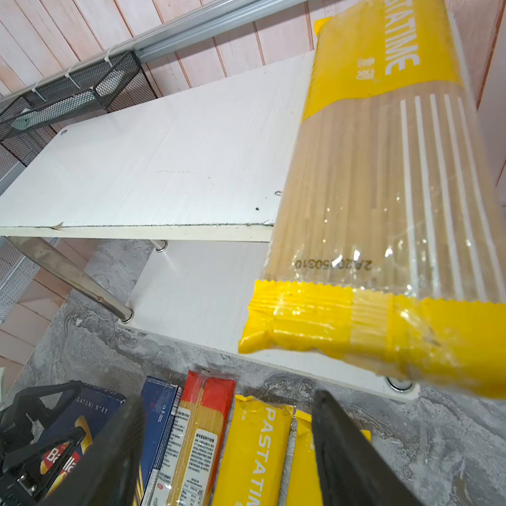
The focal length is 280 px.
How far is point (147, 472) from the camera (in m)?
0.413
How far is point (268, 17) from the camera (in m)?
0.396
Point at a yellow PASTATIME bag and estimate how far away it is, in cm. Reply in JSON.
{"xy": [249, 477], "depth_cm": 36.7}
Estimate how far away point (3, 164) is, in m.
0.704
